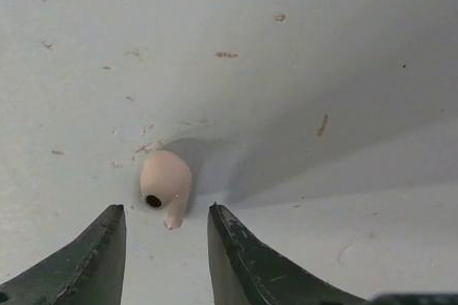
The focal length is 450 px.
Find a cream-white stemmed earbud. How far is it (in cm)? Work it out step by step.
Location: (166, 177)
Edges: (141, 183), (189, 194)
Size in the image = sqrt((189 - 141)**2 + (194 - 183)**2) = 49 px
True size ~ 1.7 cm
Depth = focal length * true size / size in the image = 450 * 1.7 / 49 = 15.6 cm
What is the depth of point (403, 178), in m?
0.144
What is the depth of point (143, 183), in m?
0.148
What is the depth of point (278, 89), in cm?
13.0
